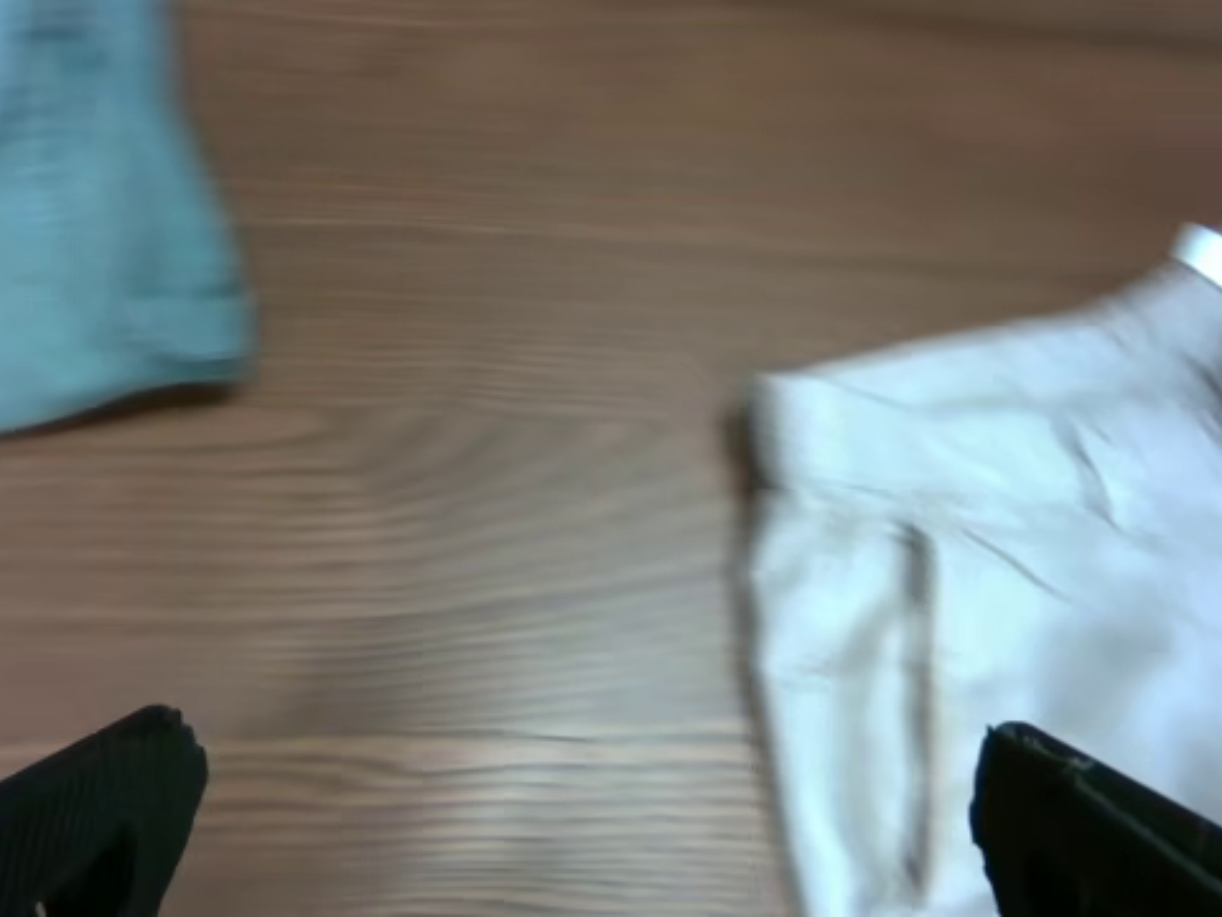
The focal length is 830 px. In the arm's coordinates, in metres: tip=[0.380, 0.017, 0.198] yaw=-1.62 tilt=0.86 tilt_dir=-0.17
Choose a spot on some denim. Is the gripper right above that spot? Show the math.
Denim: at (6, 271)
Where the gripper would land: (495, 789)
Error right in the image ≈ -0.182 m
Error up in the image ≈ 0.164 m
Image right, in the arm's axes = (cos(yaw), sin(yaw)) = (cos(-1.62), sin(-1.62)) = (-0.049, -0.999)
Image up, in the arm's axes = (-sin(yaw), cos(yaw)) = (0.999, -0.049)
Move = error right × image right + error up × image up = -0.182 × (-0.049, -0.999) + 0.164 × (0.999, -0.049) = (0.173, 0.174) m
Target = tip + move = (0.380, 0.017) + (0.173, 0.174) = (0.553, 0.191) m
Distance to move = √(0.173² + 0.174²) = 0.245 m
Lined up (within 0.02 m)? 0.245 ≥ 0.02, so no
